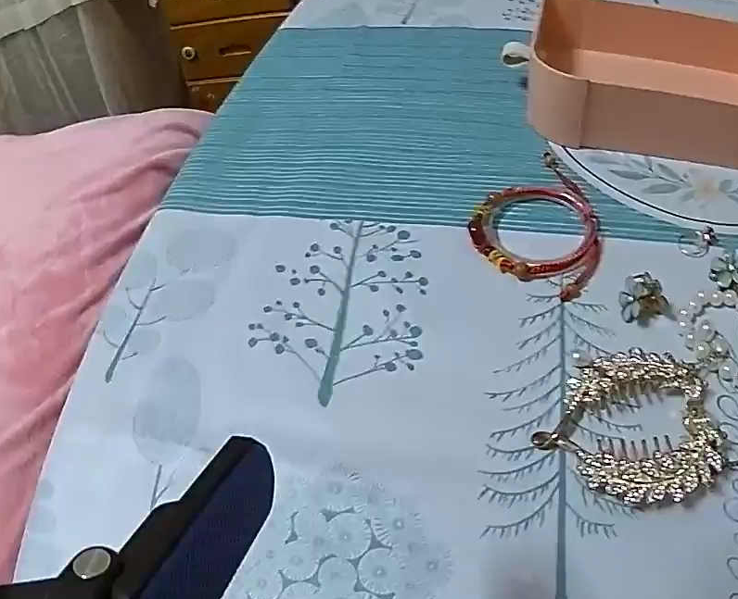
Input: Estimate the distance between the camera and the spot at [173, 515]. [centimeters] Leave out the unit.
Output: 8.9
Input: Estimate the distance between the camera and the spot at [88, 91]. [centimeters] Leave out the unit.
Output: 120.0
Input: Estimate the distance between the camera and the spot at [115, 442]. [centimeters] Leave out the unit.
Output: 24.3
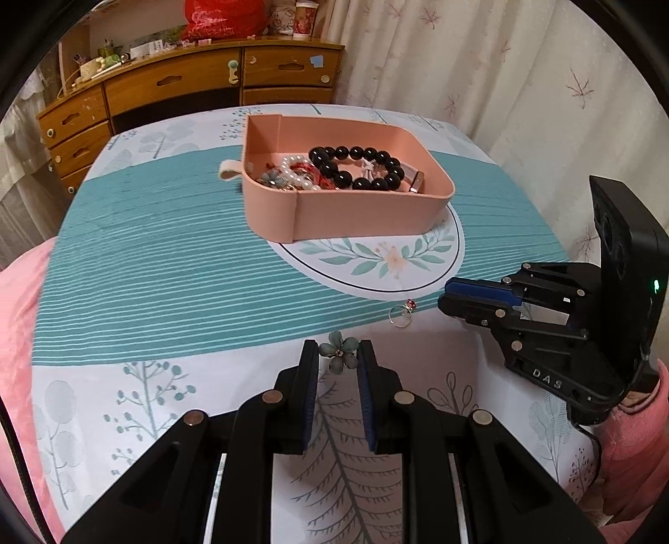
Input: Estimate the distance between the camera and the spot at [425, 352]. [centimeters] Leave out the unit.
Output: 16.0
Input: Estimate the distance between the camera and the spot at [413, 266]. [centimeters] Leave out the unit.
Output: 19.7
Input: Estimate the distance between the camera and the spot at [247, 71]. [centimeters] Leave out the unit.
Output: 58.9
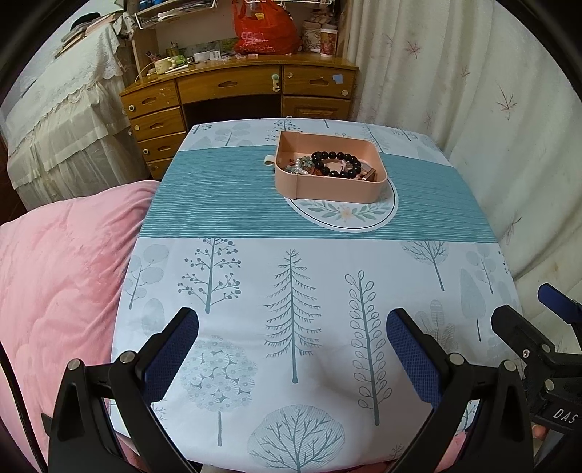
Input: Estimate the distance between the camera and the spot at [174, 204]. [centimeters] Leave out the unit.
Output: 33.2
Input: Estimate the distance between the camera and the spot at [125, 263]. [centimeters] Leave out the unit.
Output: 43.7
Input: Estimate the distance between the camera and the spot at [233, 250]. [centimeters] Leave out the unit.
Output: 28.7
